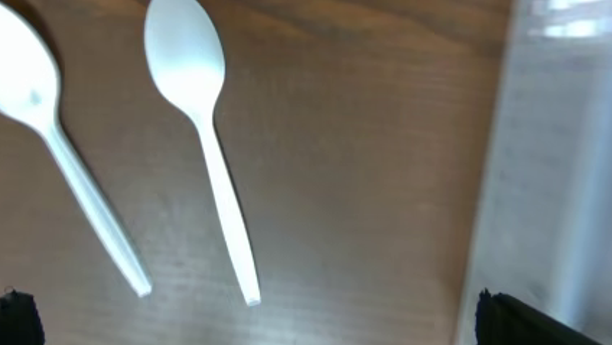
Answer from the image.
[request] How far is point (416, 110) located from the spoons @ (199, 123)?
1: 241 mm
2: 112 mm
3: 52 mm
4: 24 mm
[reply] 2: 112 mm
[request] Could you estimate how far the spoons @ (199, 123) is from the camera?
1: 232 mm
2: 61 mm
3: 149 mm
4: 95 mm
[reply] 1: 232 mm
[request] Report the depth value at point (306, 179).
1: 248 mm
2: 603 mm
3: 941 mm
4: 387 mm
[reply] 1: 248 mm
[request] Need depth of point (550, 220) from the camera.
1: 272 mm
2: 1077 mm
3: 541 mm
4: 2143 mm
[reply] 1: 272 mm
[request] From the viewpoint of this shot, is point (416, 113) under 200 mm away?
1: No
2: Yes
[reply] 1: No
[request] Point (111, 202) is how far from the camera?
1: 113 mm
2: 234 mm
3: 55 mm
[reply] 2: 234 mm
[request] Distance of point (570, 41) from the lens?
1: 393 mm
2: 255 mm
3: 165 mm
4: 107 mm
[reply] 2: 255 mm
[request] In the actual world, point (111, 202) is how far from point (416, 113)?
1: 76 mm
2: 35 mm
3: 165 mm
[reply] 3: 165 mm
